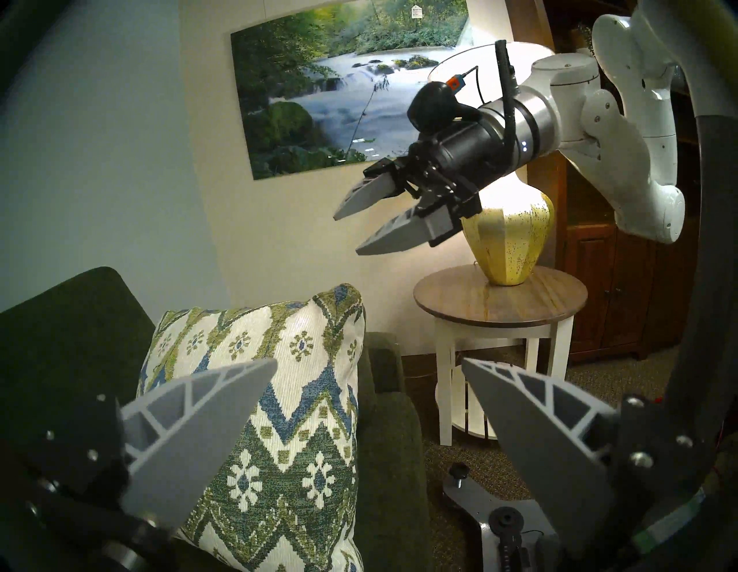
pixel (251, 120) farther than pixel (365, 462) by: 0.86 metres
pixel (212, 148) distance from lens: 1.40 metres
pixel (250, 142) depth estimate: 1.39 metres
